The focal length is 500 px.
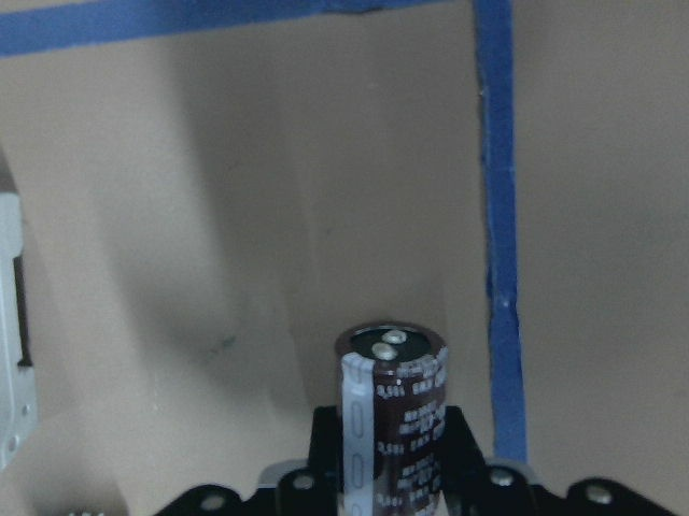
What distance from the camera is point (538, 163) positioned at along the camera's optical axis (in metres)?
0.141

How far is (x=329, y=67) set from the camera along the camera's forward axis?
131mm

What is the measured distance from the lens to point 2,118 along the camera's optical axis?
0.131 meters

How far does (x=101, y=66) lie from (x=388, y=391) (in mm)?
112

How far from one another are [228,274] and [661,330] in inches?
5.40

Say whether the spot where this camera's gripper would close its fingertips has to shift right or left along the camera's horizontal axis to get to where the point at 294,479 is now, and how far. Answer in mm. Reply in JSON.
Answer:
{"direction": "left", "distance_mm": 24}

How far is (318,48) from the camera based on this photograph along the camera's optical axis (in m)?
0.129

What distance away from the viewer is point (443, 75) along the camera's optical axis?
133 millimetres

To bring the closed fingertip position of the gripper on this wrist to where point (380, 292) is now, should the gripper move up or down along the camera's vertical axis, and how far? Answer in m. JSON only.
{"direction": "up", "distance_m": 0.048}

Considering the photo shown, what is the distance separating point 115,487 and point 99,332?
0.057m

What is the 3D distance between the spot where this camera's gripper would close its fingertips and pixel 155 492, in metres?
0.080

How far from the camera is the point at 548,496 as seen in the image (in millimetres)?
108

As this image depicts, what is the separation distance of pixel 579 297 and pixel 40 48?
166 millimetres

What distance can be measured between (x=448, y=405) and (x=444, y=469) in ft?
0.077

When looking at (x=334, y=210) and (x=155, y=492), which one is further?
(x=155, y=492)

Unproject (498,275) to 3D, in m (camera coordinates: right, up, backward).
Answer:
(0.045, -0.006, -0.150)

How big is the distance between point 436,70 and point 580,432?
128mm

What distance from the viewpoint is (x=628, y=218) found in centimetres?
14.7

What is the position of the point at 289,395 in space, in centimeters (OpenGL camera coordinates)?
(-1.9, -4.4, -15.9)

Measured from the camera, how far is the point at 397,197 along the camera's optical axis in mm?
142

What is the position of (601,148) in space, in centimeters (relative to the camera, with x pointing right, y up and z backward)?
(7.1, 3.1, -14.1)

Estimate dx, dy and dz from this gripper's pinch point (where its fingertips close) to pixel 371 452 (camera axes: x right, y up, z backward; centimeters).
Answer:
(-0.6, 0.7, 2.9)

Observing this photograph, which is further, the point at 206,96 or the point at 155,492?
the point at 155,492

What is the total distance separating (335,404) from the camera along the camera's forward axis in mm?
160

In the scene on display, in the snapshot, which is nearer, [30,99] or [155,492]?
[30,99]
